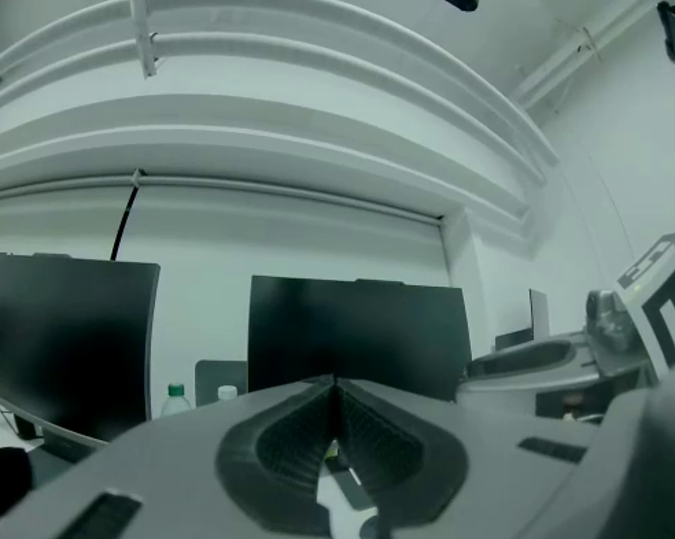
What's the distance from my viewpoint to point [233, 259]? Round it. It's about 80 centimeters away.
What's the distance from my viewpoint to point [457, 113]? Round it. It's about 79 centimeters away.
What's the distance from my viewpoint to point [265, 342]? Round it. It's about 32 centimeters away.
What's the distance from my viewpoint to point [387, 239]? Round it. It's about 112 centimeters away.
